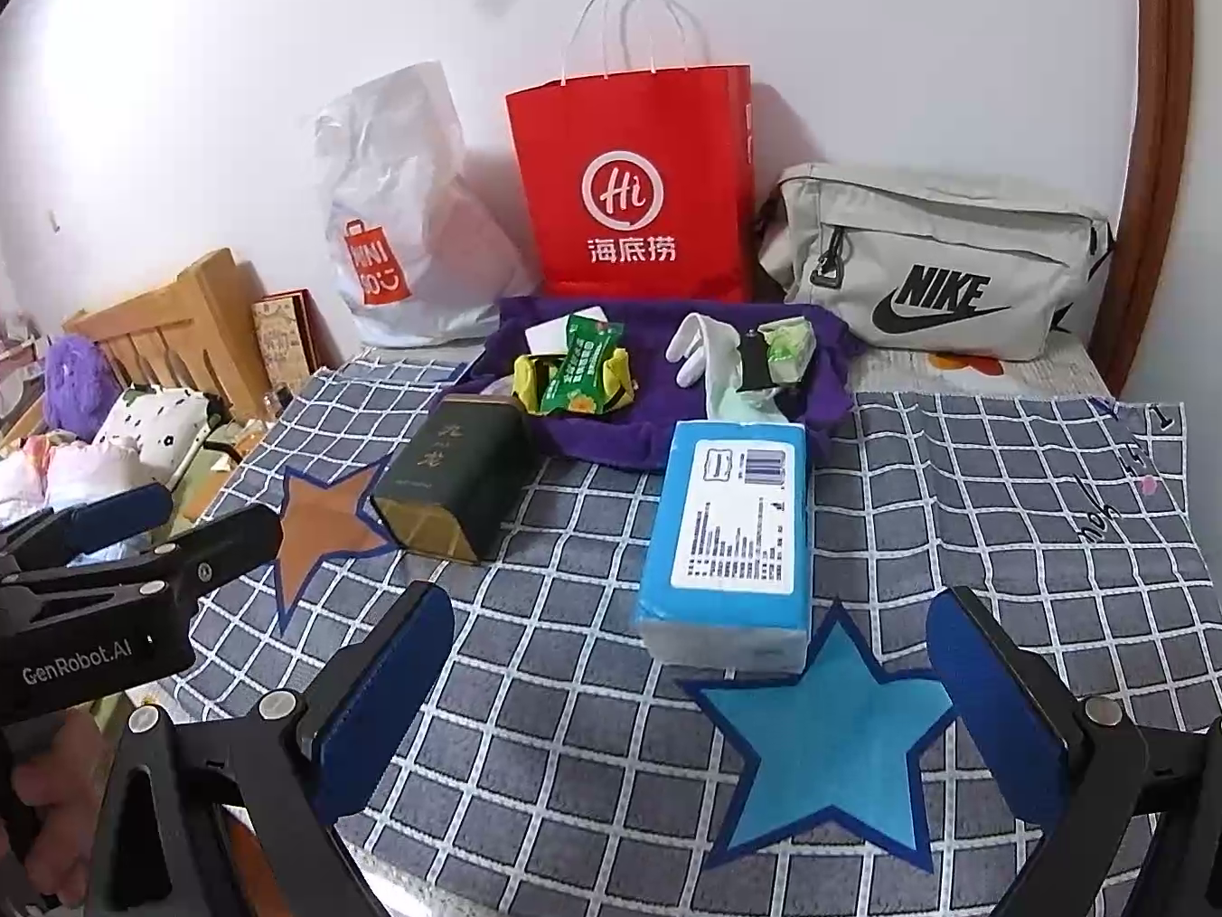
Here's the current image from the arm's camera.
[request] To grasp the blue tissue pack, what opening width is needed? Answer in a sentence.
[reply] For the blue tissue pack, the width is 87 millimeters.
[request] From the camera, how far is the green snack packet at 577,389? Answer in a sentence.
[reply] The green snack packet at 577,389 has a depth from the camera of 459 millimeters.
